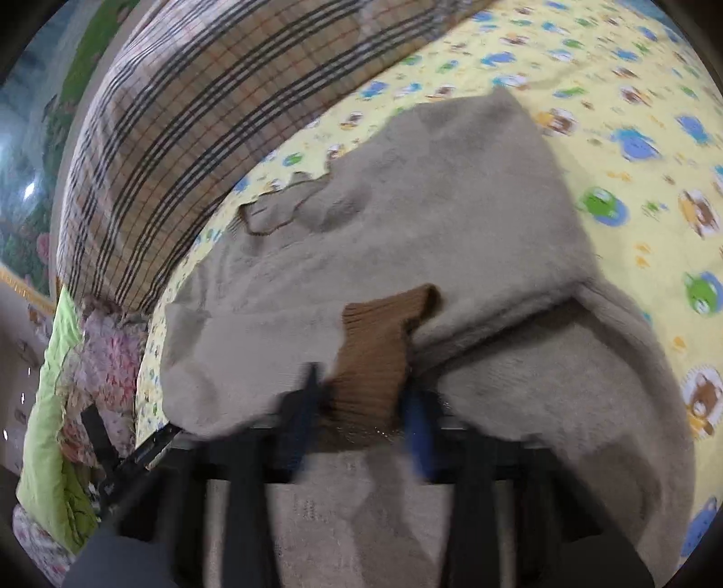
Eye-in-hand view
plaid pillow position in the image:
(180, 136)
